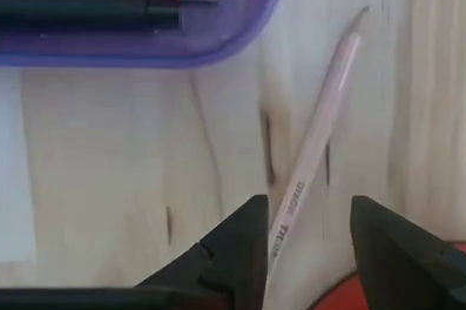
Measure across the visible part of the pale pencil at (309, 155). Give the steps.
True size ≈ 10.0 cm
Edge pixels: (268, 271), (364, 7)
Size in pixels = √((364 − 268)² + (271 − 7)²) = 281 px
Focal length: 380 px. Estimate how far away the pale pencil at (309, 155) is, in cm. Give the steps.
Distance = focal length × true size / size in pixels = 380 × 10.0 / 281 = 13.5 cm
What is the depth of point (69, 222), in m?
0.129
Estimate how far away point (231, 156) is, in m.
0.133
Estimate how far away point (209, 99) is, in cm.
13.0
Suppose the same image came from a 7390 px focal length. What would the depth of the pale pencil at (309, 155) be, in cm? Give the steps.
Distance = focal length × true size / size in pixels = 7390 × 10.0 / 281 = 263.0 cm
